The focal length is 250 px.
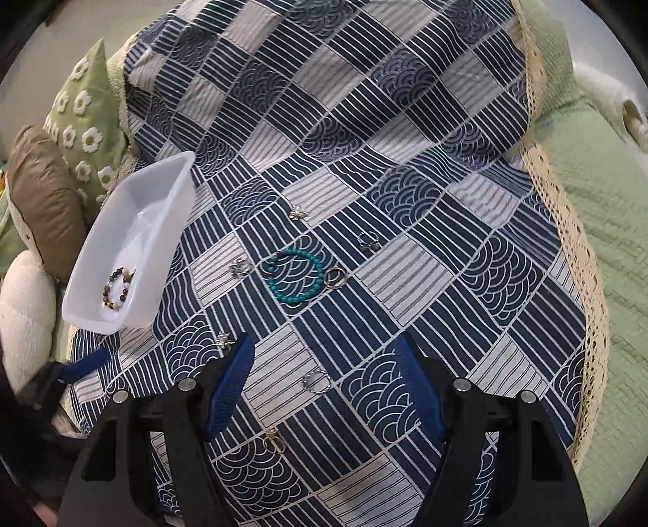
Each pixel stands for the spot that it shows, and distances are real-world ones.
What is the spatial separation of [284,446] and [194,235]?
284 millimetres

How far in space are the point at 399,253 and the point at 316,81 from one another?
0.861 feet

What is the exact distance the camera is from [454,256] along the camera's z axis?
0.754 feet

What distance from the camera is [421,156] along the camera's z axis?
0.288 metres

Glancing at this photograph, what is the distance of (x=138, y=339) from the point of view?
244mm

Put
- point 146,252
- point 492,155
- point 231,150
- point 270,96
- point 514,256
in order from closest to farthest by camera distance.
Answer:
point 514,256
point 146,252
point 492,155
point 270,96
point 231,150

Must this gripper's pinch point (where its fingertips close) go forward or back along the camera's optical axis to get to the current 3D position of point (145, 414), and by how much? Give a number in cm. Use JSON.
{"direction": "back", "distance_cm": 7.1}

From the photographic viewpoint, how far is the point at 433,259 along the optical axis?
9.14 inches

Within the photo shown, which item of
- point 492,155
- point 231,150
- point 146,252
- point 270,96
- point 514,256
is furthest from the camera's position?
point 231,150

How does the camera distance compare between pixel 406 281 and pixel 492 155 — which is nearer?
pixel 406 281

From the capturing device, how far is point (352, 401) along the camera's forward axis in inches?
7.39

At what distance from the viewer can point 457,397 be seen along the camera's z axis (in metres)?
0.065

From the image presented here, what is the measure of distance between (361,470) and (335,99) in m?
0.427

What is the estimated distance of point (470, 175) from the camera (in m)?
0.267

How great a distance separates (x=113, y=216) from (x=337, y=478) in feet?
1.645

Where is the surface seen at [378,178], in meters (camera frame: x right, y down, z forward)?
(0.070, -0.115, 0.296)

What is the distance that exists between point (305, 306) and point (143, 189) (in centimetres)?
37.9

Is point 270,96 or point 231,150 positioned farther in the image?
point 231,150

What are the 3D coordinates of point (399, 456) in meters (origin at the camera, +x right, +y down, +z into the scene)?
(0.063, 0.153, 0.156)

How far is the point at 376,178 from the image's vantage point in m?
0.296

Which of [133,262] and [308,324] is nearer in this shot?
[308,324]

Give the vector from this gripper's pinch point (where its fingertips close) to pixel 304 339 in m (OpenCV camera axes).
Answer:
(-0.017, 0.026, 0.092)

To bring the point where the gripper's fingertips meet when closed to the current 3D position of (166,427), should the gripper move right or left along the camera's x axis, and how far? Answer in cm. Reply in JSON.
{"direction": "left", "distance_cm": 4.6}

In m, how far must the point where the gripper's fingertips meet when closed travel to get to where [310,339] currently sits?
0.095

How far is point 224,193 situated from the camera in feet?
1.129

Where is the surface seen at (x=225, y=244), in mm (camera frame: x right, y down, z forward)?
(-121, -31, 294)

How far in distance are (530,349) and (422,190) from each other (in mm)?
212
